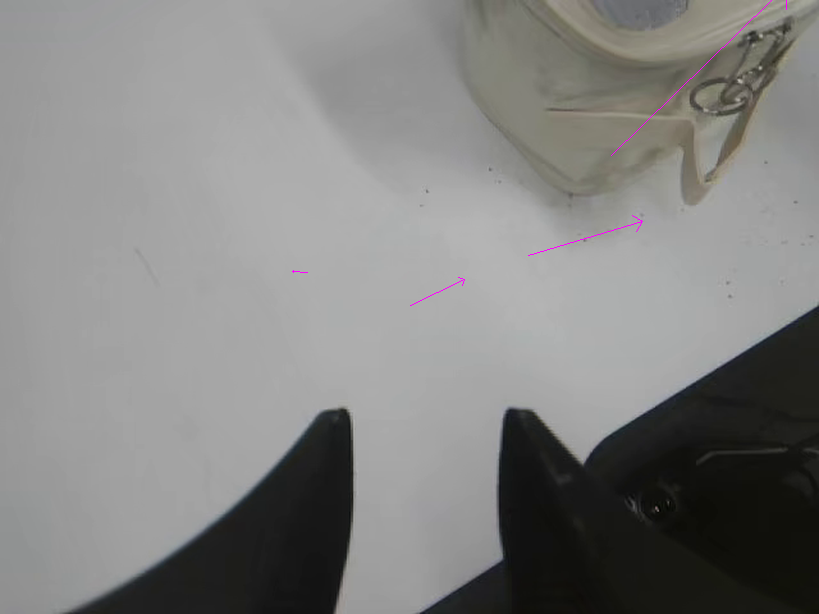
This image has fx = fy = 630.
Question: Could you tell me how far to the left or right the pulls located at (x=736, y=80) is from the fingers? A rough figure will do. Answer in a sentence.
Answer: That's 17cm to the right.

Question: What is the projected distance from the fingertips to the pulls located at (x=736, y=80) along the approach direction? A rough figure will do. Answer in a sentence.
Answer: The pulls located at (x=736, y=80) are 25cm ahead.

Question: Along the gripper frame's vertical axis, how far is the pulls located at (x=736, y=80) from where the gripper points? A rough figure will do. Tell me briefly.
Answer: 6cm up in the tool frame.

